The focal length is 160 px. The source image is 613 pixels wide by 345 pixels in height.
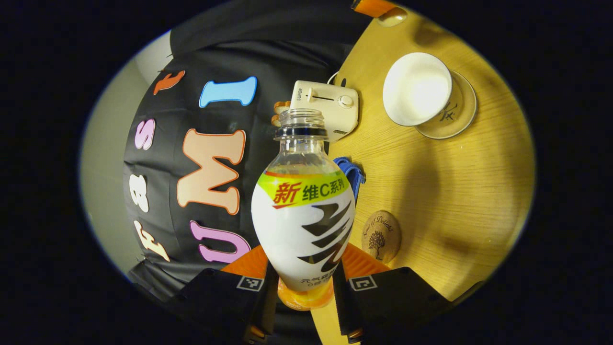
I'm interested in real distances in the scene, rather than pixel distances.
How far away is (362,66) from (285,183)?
1.663 feet

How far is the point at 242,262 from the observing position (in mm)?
89

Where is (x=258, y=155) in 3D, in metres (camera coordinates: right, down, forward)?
(-0.214, -0.097, 0.644)

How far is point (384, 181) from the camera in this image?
0.249m

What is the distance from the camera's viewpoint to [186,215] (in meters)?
0.589

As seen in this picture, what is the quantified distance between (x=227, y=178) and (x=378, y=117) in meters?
0.627

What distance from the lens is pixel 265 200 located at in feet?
0.243

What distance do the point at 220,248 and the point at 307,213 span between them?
0.861m

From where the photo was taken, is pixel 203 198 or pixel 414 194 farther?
pixel 203 198

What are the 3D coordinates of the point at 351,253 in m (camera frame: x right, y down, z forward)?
(0.035, 0.070, 0.103)

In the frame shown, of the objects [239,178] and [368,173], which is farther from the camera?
[239,178]

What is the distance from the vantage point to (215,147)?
0.596 m

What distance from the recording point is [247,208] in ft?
2.143

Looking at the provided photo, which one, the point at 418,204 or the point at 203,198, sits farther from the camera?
the point at 203,198

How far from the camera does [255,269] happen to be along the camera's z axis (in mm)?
83

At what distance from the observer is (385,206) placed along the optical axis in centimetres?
23.5

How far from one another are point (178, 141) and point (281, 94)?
1.909 feet
